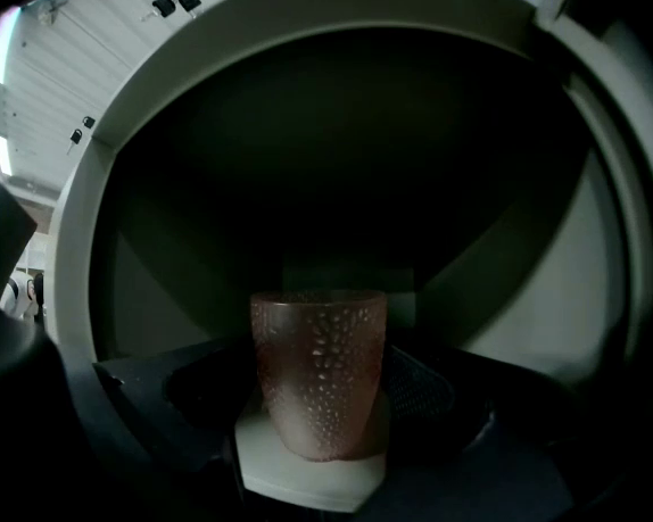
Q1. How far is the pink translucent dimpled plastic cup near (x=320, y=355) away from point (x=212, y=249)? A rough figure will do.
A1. They're about 20 cm apart.

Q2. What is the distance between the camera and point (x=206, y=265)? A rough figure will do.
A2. Somewhere near 19 cm.

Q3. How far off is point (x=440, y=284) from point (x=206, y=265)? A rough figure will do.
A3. I get 34 cm.

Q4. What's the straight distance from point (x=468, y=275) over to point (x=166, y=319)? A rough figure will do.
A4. Close to 33 cm.

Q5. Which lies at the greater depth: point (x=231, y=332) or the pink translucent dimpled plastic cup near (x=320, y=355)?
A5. Probably point (x=231, y=332).

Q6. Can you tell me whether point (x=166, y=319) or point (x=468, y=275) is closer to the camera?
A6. point (x=166, y=319)

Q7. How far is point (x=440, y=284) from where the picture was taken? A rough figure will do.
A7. That's 25 cm.

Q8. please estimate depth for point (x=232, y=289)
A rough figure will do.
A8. I'd say 24 cm.

